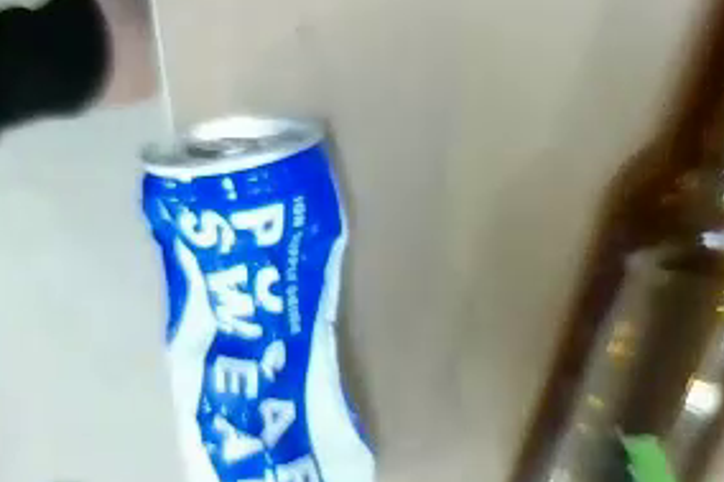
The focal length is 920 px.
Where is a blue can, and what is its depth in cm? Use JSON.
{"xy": [243, 205], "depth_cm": 23.4}
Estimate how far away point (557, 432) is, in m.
0.229
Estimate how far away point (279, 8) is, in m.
0.264
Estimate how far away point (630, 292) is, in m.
0.210
